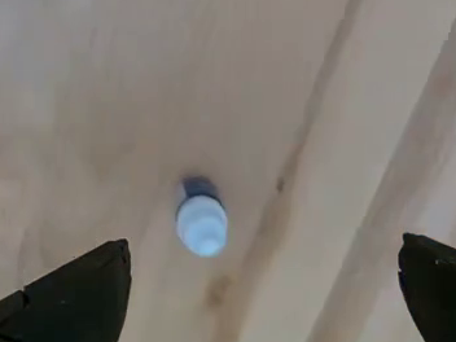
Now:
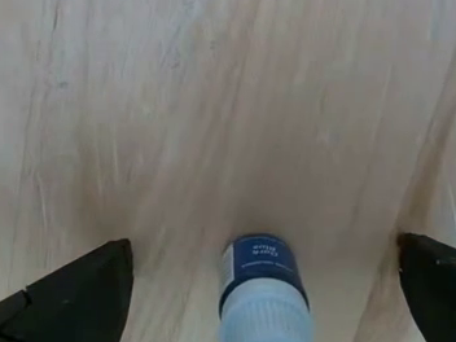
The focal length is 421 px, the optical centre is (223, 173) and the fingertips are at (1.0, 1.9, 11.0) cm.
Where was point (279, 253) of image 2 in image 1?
[209, 187]
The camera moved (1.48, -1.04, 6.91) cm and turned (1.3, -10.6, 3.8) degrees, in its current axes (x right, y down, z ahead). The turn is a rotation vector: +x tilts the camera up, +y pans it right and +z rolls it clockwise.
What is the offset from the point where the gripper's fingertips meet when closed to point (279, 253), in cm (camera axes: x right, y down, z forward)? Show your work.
Match in image 1: (209, 187)
Lens distortion: small
Corrected for the turn = (209, 187) rotated by (-1.3, 10.6, -3.8) degrees = (289, 195)
Disparity in y = 195 - 253 = -58 px
Pixels from centre = 195 - 173 = 22 px
Depth = (focal length * move down - pixels from centre * move ahead) / disparity = (421 * (-1.04) - 22 * 6.91) / (-58) = (-437.84 - 152.02) / (-58) = -589.86 / (-58) = 10.2 cm
Right of the camera = (x - centre x) * depth / focal length = (279 - 223) * 10.2 / 421 = 1.4 cm
Down from the camera = (y - centre y) * depth / focal length = (253 - 173) * 10.2 / 421 = 1.9 cm
Offset = (right, down, depth) - fingertips = (1.4, 1.9, 10.2) - (1.0, 1.9, 11.0) = (0.4, 0.0, -0.8) cm
Between the fingers? yes
